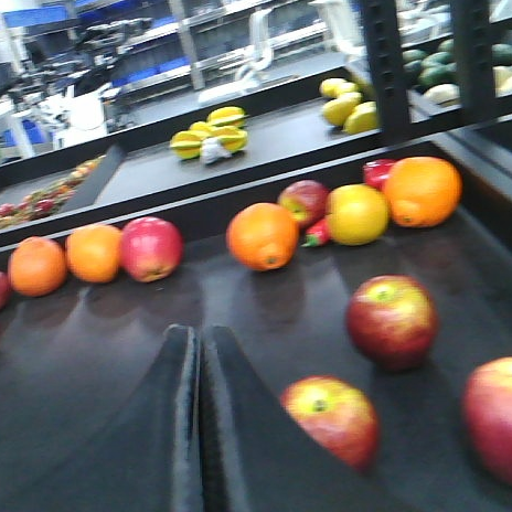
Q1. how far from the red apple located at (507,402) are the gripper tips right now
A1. 30.7 centimeters

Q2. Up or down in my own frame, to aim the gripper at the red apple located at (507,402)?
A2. down

